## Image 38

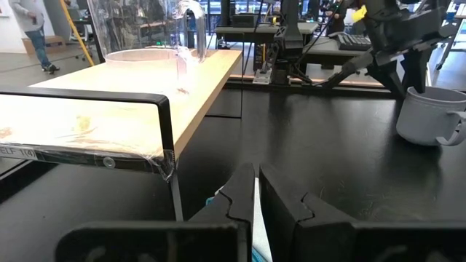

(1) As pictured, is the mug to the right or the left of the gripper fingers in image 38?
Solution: Right
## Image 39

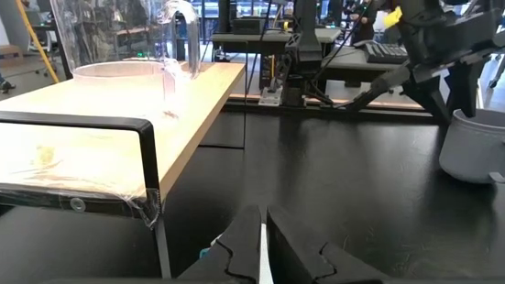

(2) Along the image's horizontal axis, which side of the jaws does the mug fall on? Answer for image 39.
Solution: Right
